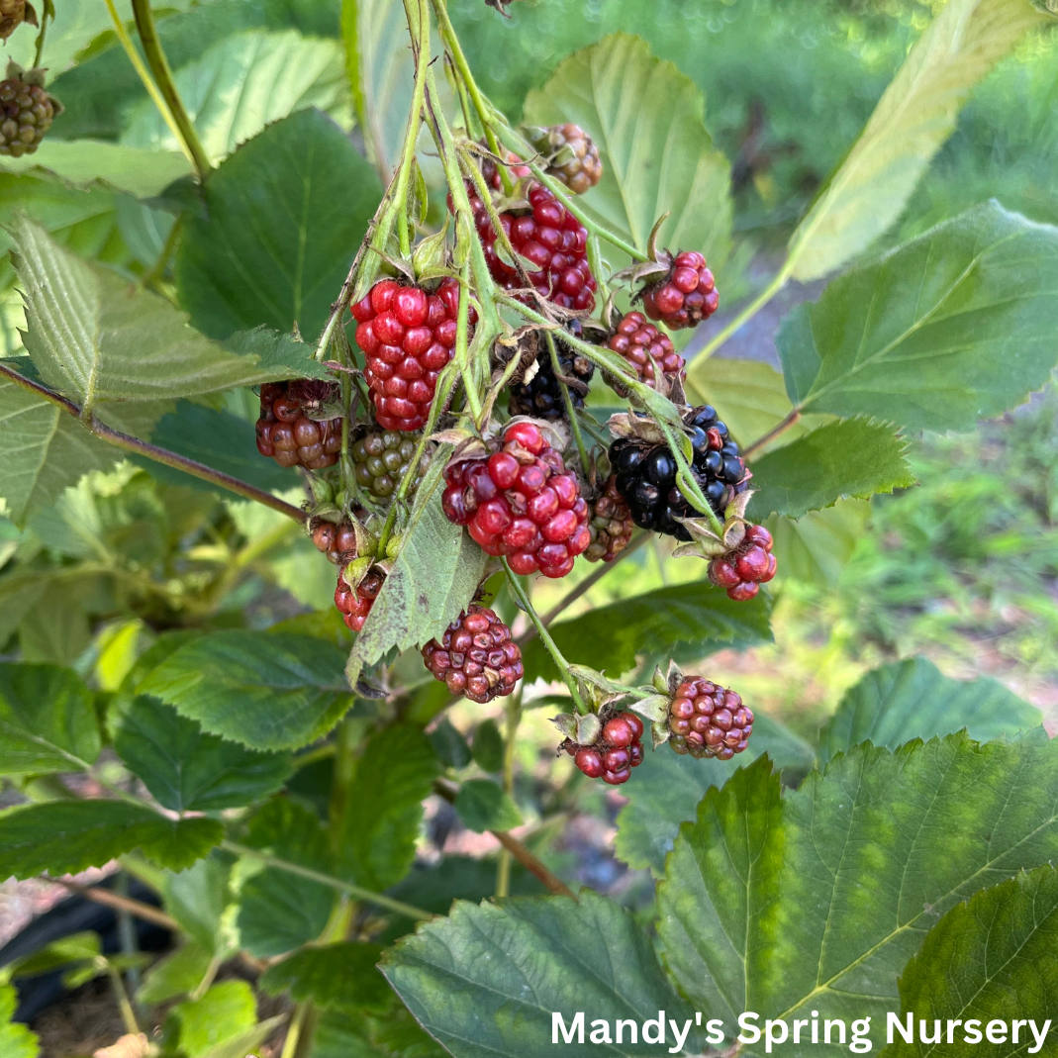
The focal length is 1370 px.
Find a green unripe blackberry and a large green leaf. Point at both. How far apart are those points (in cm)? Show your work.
Green unripe blackberry: pixel (386, 461), depth: about 22.5 cm
Large green leaf: pixel (655, 627), depth: about 27.6 cm
Difference across the image: about 5.8 cm
Depth difference = 27.6 - 22.5 = 5.1 cm
Straight-line distance = sqrt(difference across the image^2 + depth difference^2) = sqrt(5.8^2 + 5.1^2) = 7.7 cm
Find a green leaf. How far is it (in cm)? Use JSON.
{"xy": [112, 333], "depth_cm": 20.6}
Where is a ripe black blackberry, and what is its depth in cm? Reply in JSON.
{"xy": [660, 474], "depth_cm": 21.9}
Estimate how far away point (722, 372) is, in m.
0.34
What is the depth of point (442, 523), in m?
0.21
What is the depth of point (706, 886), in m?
0.25
